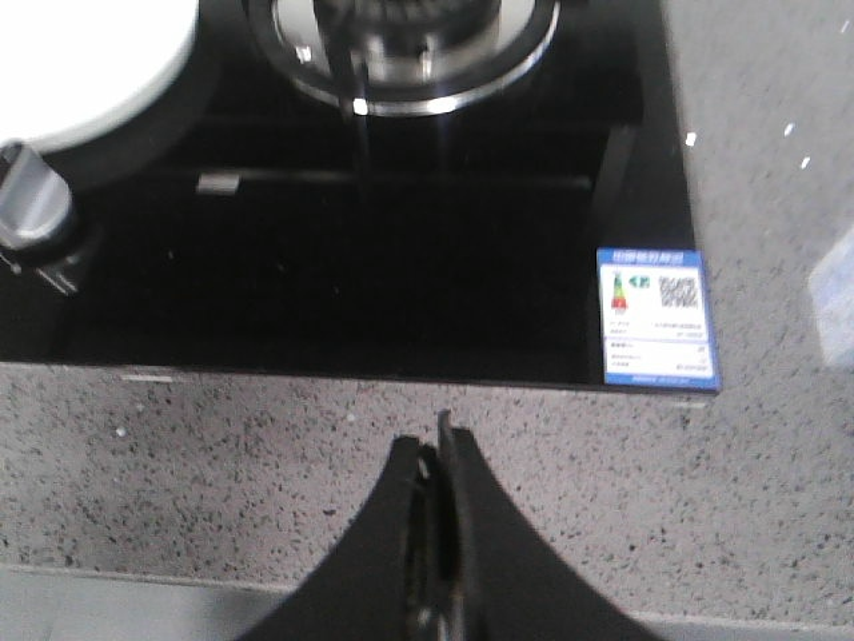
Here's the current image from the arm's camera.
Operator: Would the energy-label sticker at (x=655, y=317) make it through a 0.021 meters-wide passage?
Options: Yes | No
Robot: No
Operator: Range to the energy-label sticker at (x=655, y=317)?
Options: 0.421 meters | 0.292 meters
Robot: 0.292 meters
